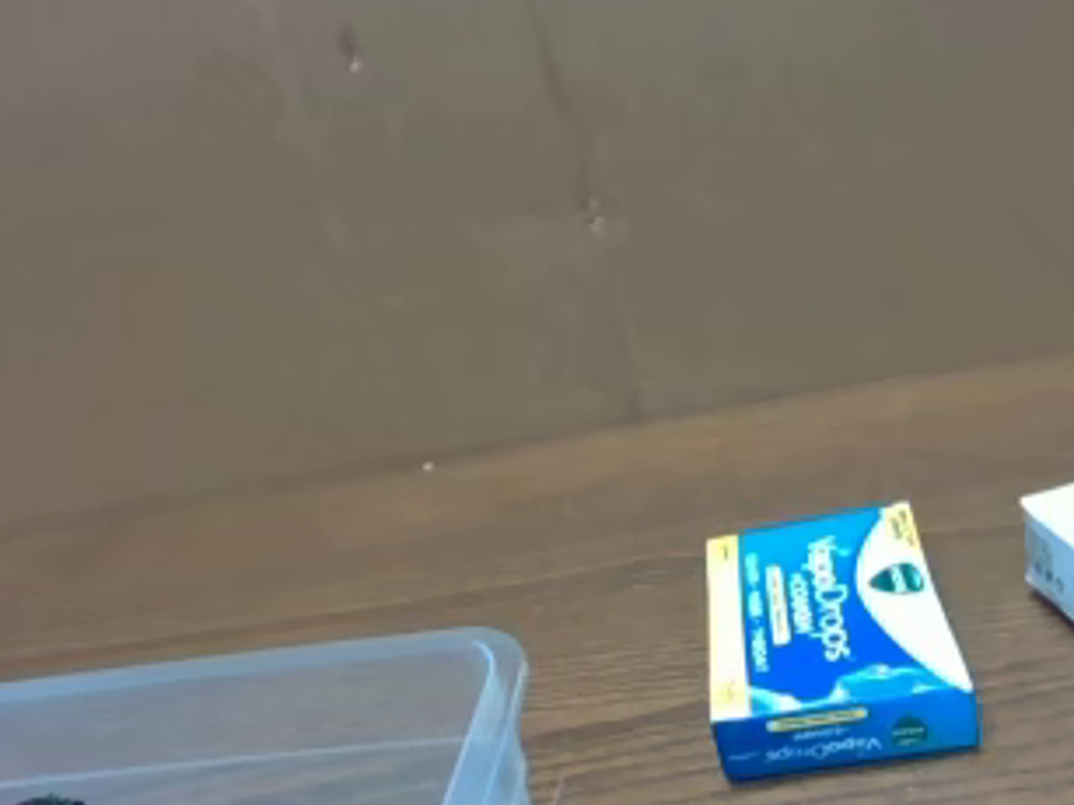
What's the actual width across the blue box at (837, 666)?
The blue box at (837, 666): about 77mm.
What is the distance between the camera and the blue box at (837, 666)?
That's 365mm.
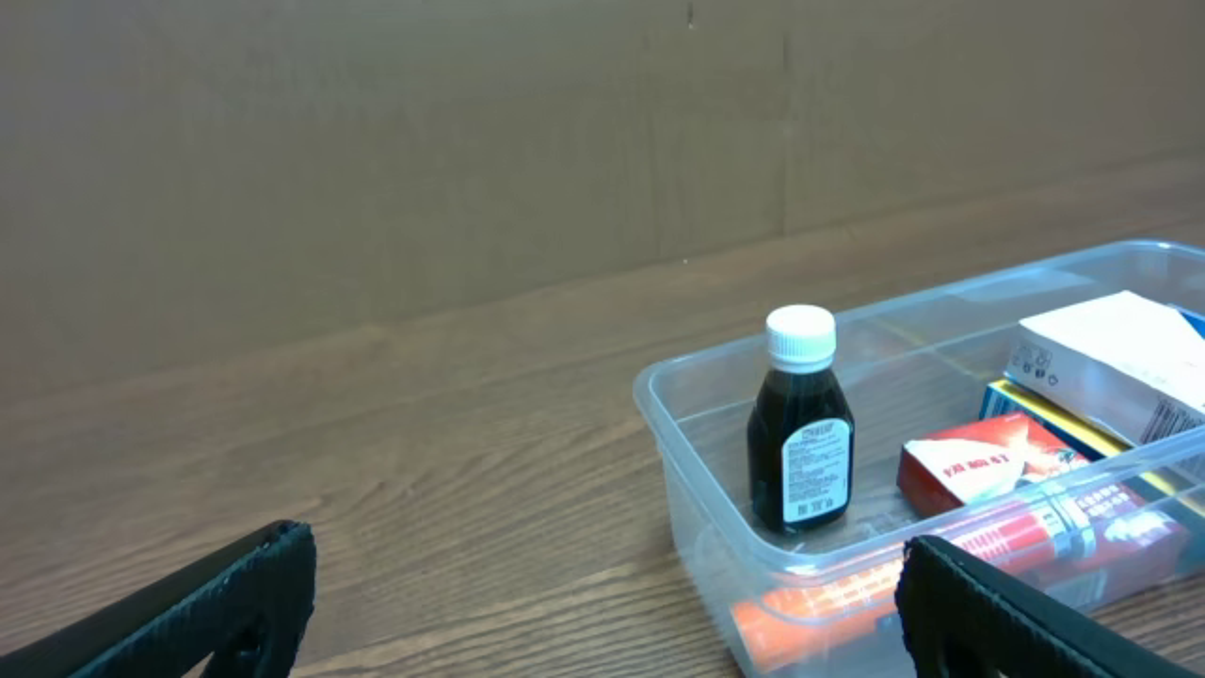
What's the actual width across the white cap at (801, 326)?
The white cap at (801, 326): about 28mm.
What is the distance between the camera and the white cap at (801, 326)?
That's 268mm.
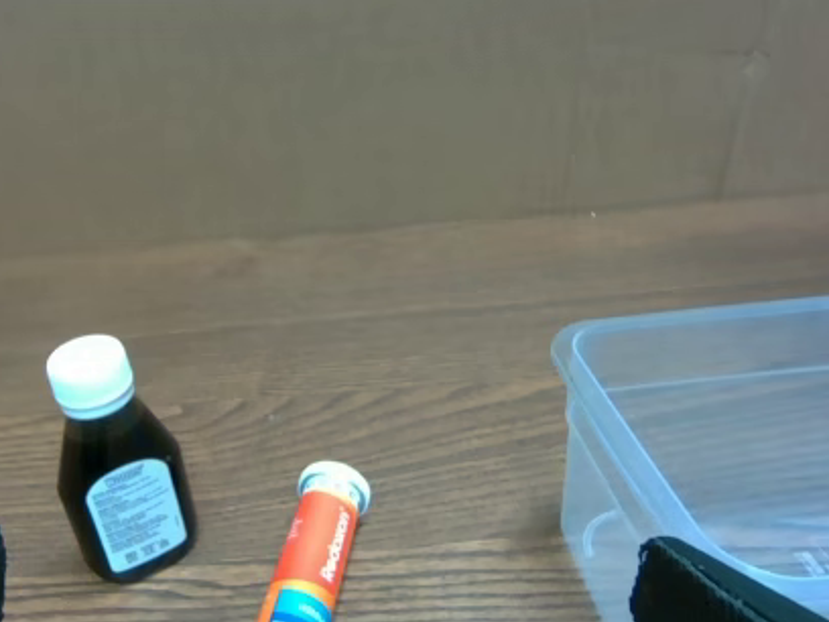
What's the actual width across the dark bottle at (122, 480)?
The dark bottle at (122, 480): about 47mm.
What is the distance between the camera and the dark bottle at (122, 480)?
That's 267mm.
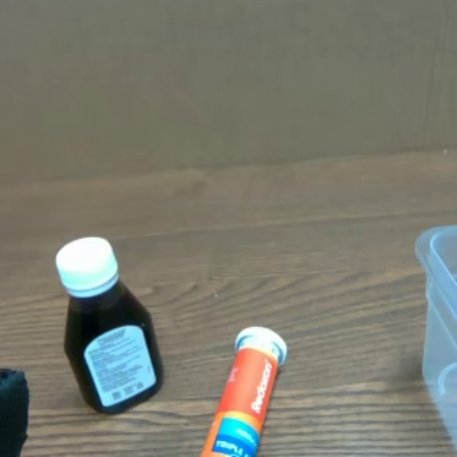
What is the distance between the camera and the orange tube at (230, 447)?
That's 237mm.
